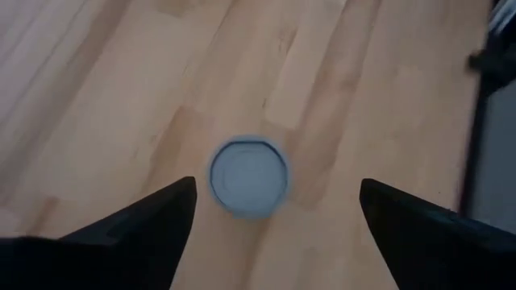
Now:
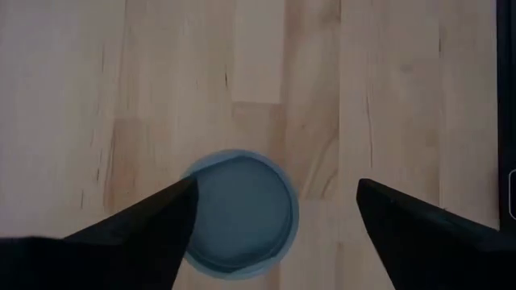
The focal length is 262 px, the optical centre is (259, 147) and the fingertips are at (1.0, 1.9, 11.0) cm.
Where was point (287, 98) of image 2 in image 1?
[302, 128]
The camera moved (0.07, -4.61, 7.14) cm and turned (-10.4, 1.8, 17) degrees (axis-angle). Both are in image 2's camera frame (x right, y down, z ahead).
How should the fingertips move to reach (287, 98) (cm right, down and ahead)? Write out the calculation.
In image 1: (302, 128)
Lens distortion: small
Without the rotation = (302, 128) rotated by (10.4, -1.8, -17) degrees = (280, 69)
Disparity in y = 69 - 98 = -29 px
Pixels from centre = 69 - 147 = -78 px
Depth = (focal length * move down - pixels from centre * move ahead) / disparity = (262 * (-4.61) - (-78) * 7.14) / (-29) = (-1207.82 - (-556.92)) / (-29) = -650.9 / (-29) = 22.4 cm
Right of the camera = (x - centre x) * depth / focal length = (287 - 259) * 22.4 / 262 = 2.4 cm
Down from the camera = (y - centre y) * depth / focal length = (98 - 147) * 22.4 / 262 = -4.2 cm
From the fingertips = (right, down, depth) - fingertips = (2.4, -4.2, 22.4) - (1.0, 1.9, 11.0) = (1.4, -6.1, 11.4) cm
Would closing now pinch that exact spot? no
